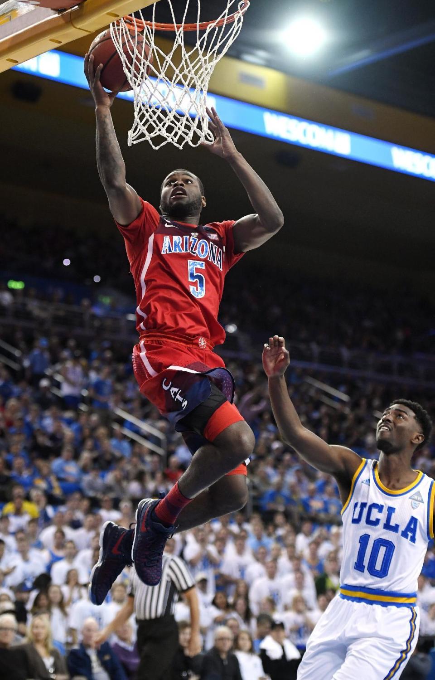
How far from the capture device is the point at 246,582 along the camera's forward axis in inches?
399

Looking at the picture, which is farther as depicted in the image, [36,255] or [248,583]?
[36,255]

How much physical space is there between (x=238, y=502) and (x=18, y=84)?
11.0 m

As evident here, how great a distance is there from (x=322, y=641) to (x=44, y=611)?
4021mm

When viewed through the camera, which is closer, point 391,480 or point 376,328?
point 391,480

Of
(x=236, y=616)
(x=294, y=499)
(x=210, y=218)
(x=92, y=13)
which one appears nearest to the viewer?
(x=92, y=13)

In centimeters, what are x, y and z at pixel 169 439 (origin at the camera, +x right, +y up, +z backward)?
(-74, -153, -1359)

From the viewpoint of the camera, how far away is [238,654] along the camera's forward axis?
8.57 m

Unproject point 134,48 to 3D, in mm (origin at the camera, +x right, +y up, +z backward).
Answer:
(-396, 1393, -4238)

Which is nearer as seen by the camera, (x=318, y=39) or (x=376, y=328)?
(x=318, y=39)

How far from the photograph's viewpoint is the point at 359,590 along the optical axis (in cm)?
463

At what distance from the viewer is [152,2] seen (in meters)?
4.01

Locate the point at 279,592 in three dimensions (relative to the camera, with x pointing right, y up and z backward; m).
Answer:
(0.71, -2.89, -10.14)

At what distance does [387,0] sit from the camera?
13.2 metres

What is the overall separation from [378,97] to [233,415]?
43.2ft

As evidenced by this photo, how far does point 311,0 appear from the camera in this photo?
13.2 m

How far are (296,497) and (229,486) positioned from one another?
9.04m

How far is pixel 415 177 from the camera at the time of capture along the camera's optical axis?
17078 millimetres

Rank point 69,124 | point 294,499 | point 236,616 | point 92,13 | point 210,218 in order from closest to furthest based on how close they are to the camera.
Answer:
point 92,13
point 236,616
point 294,499
point 69,124
point 210,218

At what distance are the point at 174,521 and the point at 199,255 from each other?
132 centimetres

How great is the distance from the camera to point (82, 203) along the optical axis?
20594mm

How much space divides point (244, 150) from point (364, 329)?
264 inches

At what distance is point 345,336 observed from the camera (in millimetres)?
20594
